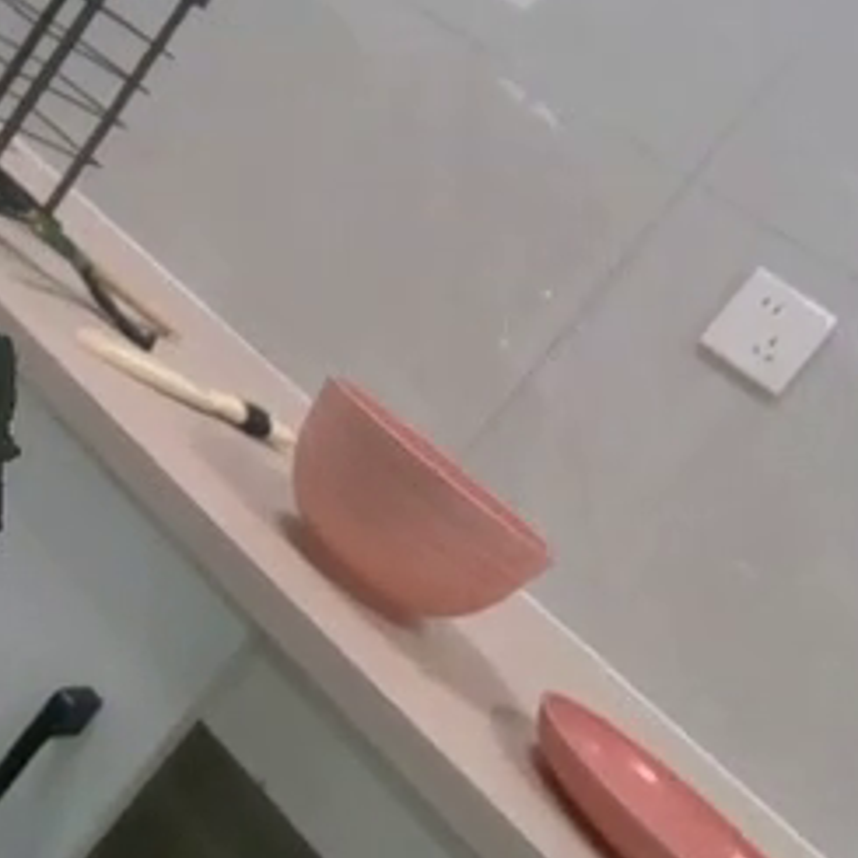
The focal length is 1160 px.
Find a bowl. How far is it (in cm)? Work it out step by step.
Pixel: (414, 537)
Opposite edges: (299, 443), (497, 605)
Span in pixels = sqrt((497 - 299)^2 + (605 - 443)^2) = 256 px
Real span: about 12.0 cm
Depth = focal length * real span / span in pixels = 1160 * 12.0 / 256 = 54.4 cm
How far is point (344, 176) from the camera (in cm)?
119.0
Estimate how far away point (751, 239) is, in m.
0.994
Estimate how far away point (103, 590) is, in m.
0.497
